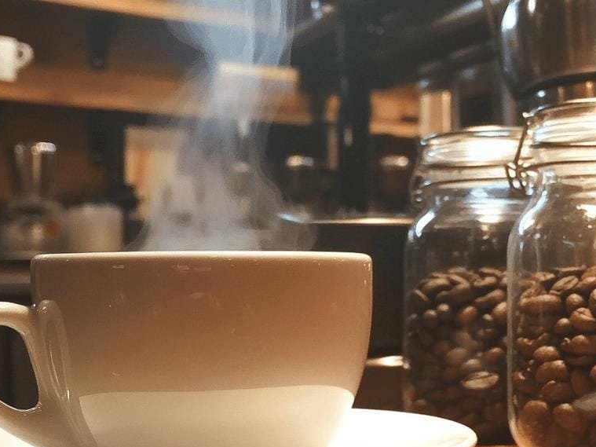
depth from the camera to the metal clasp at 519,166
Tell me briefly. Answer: Maybe 58.3 centimetres.
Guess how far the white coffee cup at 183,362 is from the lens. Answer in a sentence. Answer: I'd estimate 43.4 centimetres.
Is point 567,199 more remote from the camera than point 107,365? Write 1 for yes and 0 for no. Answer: 1
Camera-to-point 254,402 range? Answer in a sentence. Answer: Its depth is about 44.3 centimetres.
